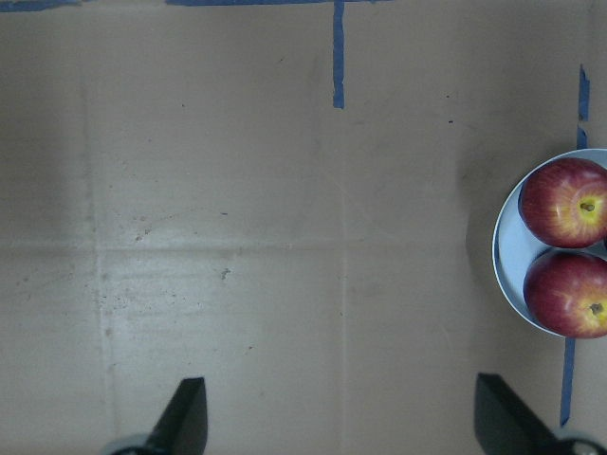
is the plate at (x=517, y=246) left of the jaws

No

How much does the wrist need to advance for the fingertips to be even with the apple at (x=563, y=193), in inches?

8.4 inches

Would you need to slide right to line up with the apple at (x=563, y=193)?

Yes

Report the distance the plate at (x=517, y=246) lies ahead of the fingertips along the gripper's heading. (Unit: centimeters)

27.3 centimeters

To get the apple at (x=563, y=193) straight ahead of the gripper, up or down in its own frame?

Up

